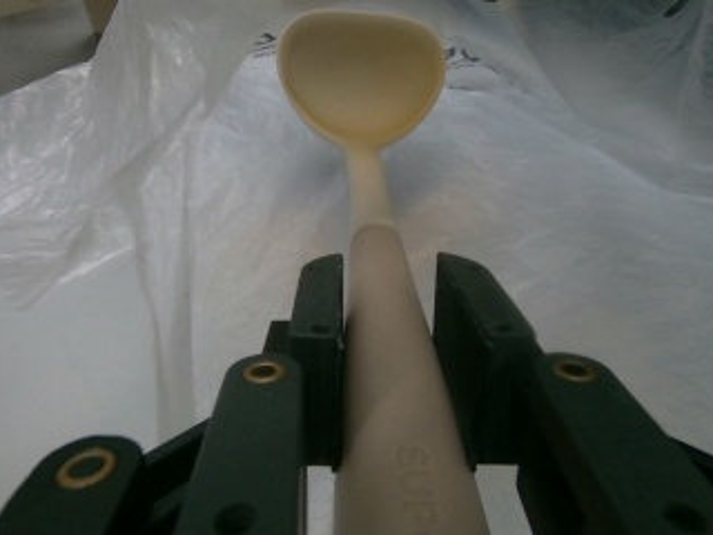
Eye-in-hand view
Depth order question: does pixel 678,299 come after pixel 101,63 going away from the camera?
Options: No | Yes
Answer:
No
Depth order question: does pixel 199,217 come after pixel 379,346 going away from the camera?
Options: No | Yes
Answer:
Yes
Depth order question: does pixel 535,417 come after pixel 212,248 going away from the camera?
Options: Yes | No
Answer:
No
Depth order question: does pixel 413,353 come after the cream spoon seen at 366,85 going away from the camera?
Options: Yes | No
Answer:
No
How far do you reckon the cream spoon seen at 366,85 is from pixel 413,353?
Options: 196 millimetres | 44 millimetres | 93 millimetres
Answer:
196 millimetres
Length of the straight line joining pixel 212,248 and pixel 678,299?
Options: 227 millimetres | 479 millimetres
Answer:
227 millimetres
Could you tell me how far apart pixel 101,63 and pixel 379,346 really are?
Options: 1699 millimetres | 427 millimetres | 851 millimetres
Answer:
427 millimetres
